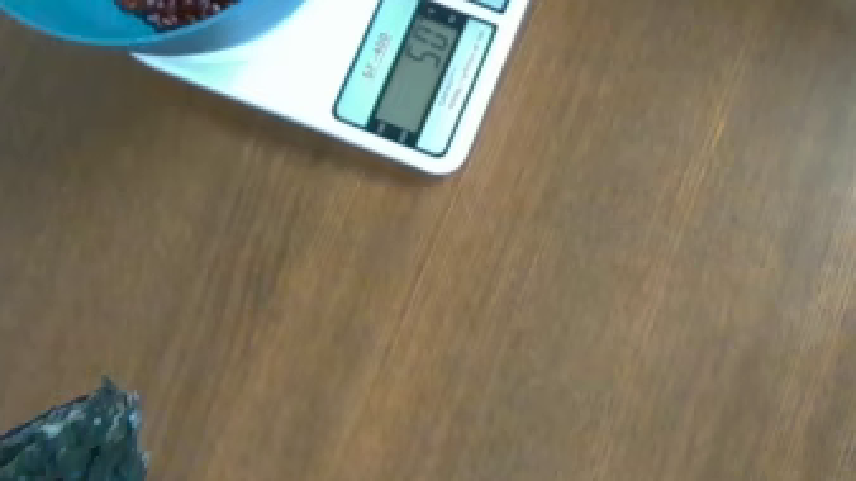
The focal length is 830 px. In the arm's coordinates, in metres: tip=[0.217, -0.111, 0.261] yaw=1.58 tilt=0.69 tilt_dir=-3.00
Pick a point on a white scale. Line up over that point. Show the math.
White scale: pixel (376, 67)
Where the gripper would land: (594, 375)
Gap right in the picture: about -0.098 m
Gap up in the picture: about 0.135 m
Picture right, in the arm's axes = (cos(yaw), sin(yaw)) = (cos(1.58), sin(1.58)) = (-0.009, 1.000)
Picture up, in the arm's axes = (-sin(yaw), cos(yaw)) = (-1.000, -0.009)
Move = gap right * picture right + gap up * picture up = -0.098 * (-0.009, 1.000) + 0.135 * (-1.000, -0.009) = (-0.134, -0.099) m
Target = tip + move = (0.217, -0.111) + (-0.134, -0.099) = (0.083, -0.210) m
Length of the move = sqrt((-0.134)^2 + (-0.099)^2) = 0.167 m
Already lined up (within 0.02 m)? 0.167 >= 0.02, so no
